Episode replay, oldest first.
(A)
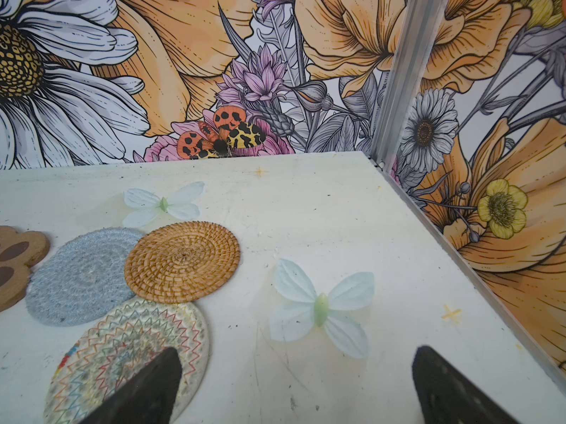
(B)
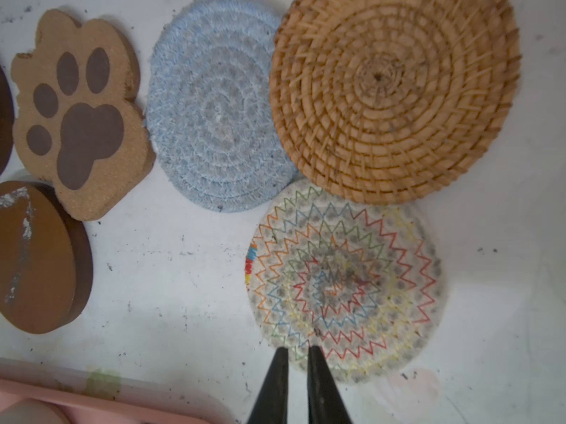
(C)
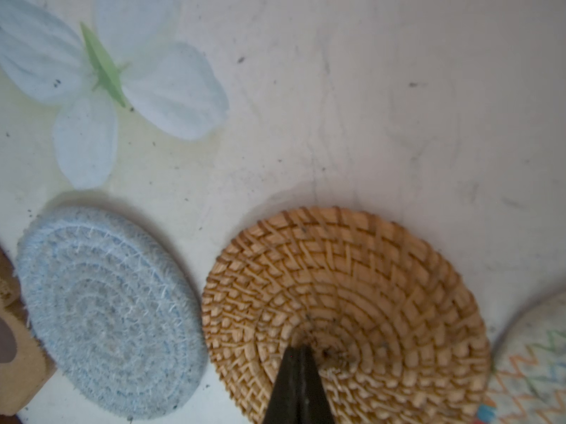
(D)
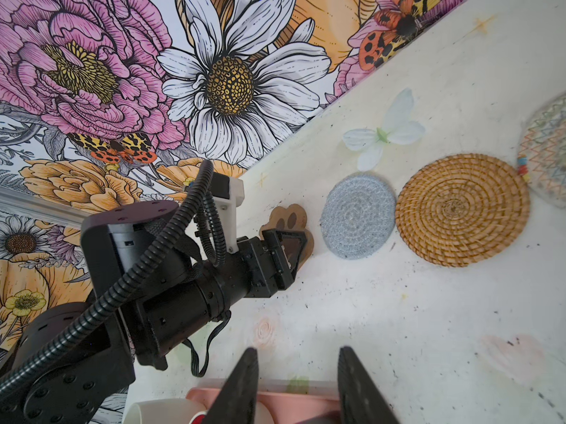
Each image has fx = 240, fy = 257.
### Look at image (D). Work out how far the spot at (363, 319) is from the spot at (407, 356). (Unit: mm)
53

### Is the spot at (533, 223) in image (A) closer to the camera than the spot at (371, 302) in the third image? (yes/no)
No.

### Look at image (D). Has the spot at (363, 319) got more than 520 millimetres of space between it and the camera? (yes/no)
No.

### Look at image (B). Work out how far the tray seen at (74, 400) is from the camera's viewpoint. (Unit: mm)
181

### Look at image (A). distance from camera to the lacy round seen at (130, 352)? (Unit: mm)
188

